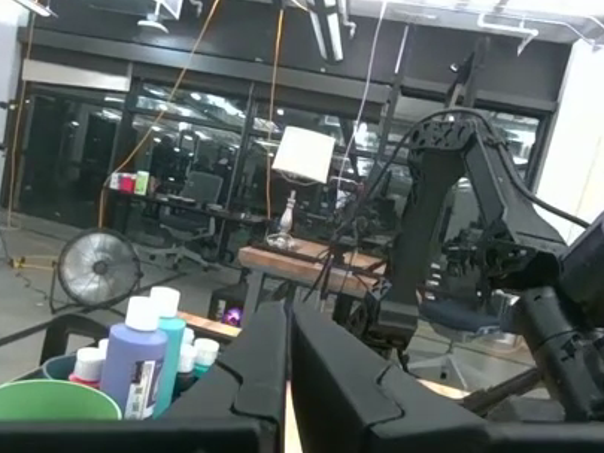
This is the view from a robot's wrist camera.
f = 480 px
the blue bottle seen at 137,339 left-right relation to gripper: Left.
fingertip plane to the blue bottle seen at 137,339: 0.28 meters.
